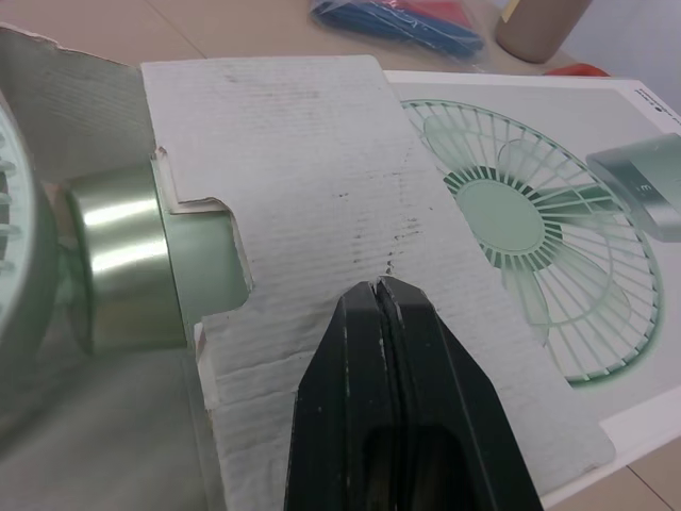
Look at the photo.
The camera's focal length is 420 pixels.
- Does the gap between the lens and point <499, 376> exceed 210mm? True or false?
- false
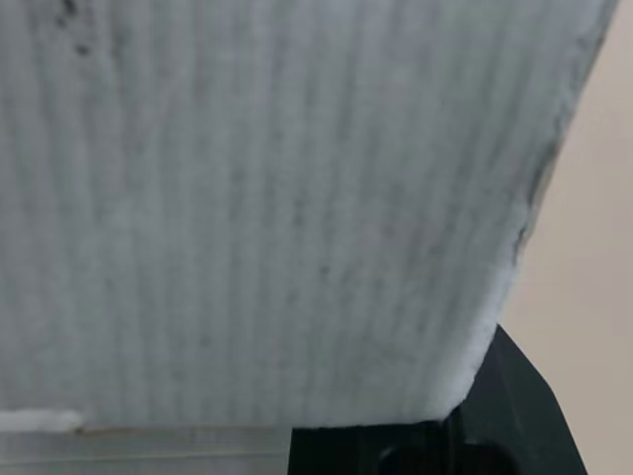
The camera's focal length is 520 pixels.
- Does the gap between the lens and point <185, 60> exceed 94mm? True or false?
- false
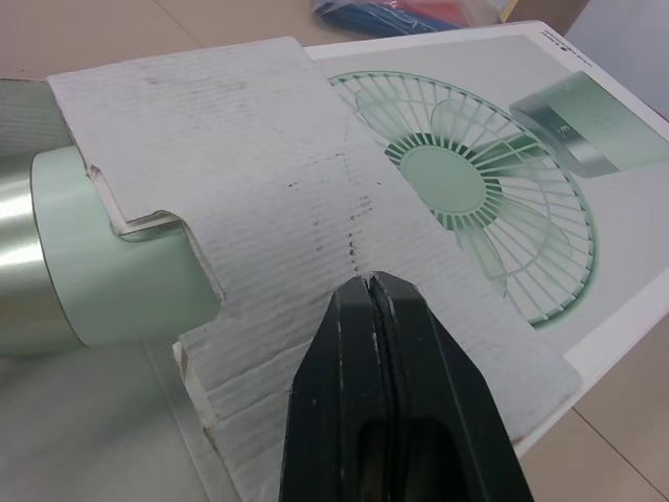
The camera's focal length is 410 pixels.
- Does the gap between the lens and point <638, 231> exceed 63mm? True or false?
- true
